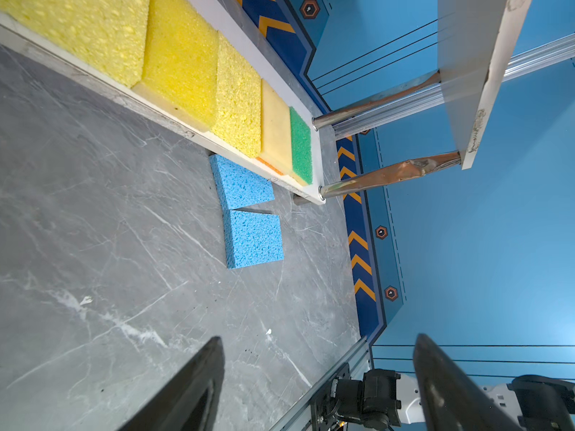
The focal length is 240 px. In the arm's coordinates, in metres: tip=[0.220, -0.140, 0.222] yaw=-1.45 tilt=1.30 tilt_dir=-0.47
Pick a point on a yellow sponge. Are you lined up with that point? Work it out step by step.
Yellow sponge: pixel (277, 154)
Where the gripper would land if lowered straight down: (53, 347)
Error right in the picture ≈ 0.126 m
Error up in the picture ≈ 0.224 m
Picture right, in the arm's axes = (cos(yaw), sin(yaw)) = (cos(-1.45), sin(-1.45)) = (0.121, -0.993)
Picture up, in the arm's axes = (-sin(yaw), cos(yaw)) = (0.993, 0.121)
Move = error right × picture right + error up × picture up = 0.126 × (0.121, -0.993) + 0.224 × (0.993, 0.121) = (0.238, -0.098) m
Target = tip + move = (0.220, -0.140) + (0.238, -0.098) = (0.458, -0.238) m
Distance to move = √(0.238² + (-0.098)²) = 0.257 m
Lined up (within 0.02 m)? 0.257 ≥ 0.02, so no
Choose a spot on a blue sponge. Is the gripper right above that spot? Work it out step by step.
Blue sponge: pixel (253, 229)
Where the gripper would land if lowered straight down: (53, 347)
Error right in the picture ≈ 0.174 m
Error up in the picture ≈ 0.148 m
Picture right, in the arm's axes = (cos(yaw), sin(yaw)) = (cos(-1.45), sin(-1.45)) = (0.121, -0.993)
Picture up, in the arm's axes = (-sin(yaw), cos(yaw)) = (0.993, 0.121)
Move = error right × picture right + error up × picture up = 0.174 × (0.121, -0.993) + 0.148 × (0.993, 0.121) = (0.168, -0.155) m
Target = tip + move = (0.220, -0.140) + (0.168, -0.155) = (0.388, -0.295) m
Distance to move = √(0.168² + (-0.155)²) = 0.229 m
Lined up (within 0.02 m)? 0.229 ≥ 0.02, so no
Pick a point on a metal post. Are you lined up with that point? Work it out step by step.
Metal post: pixel (416, 168)
Where the gripper would land if lowered straight down: (53, 347)
Error right in the picture ≈ 0.311 m
Error up in the picture ≈ 0.267 m
Picture right, in the arm's axes = (cos(yaw), sin(yaw)) = (cos(-1.45), sin(-1.45)) = (0.121, -0.993)
Picture up, in the arm's axes = (-sin(yaw), cos(yaw)) = (0.993, 0.121)
Move = error right × picture right + error up × picture up = 0.311 × (0.121, -0.993) + 0.267 × (0.993, 0.121) = (0.303, -0.277) m
Target = tip + move = (0.220, -0.140) + (0.303, -0.277) = (0.523, -0.417) m
Distance to move = √(0.303² + (-0.277)²) = 0.411 m
Lined up (within 0.02 m)? 0.411 ≥ 0.02, so no
